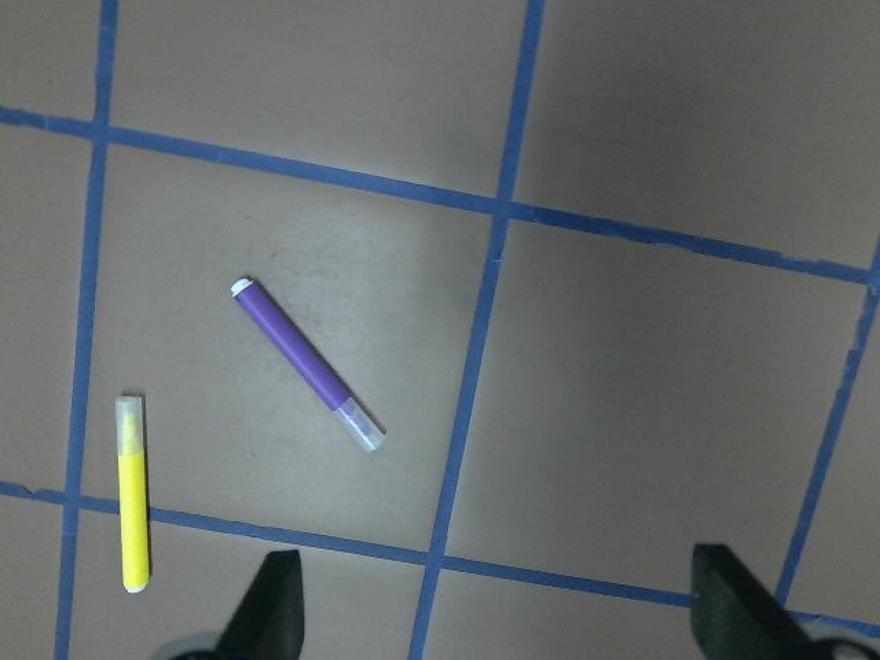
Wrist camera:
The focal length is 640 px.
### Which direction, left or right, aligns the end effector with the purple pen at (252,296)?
Relative to the gripper, the purple pen at (252,296) is on the left.

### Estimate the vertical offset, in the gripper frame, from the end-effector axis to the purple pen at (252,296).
For the arm to point straight at the purple pen at (252,296), its up/down shift in the gripper's frame is 0.053 m up.

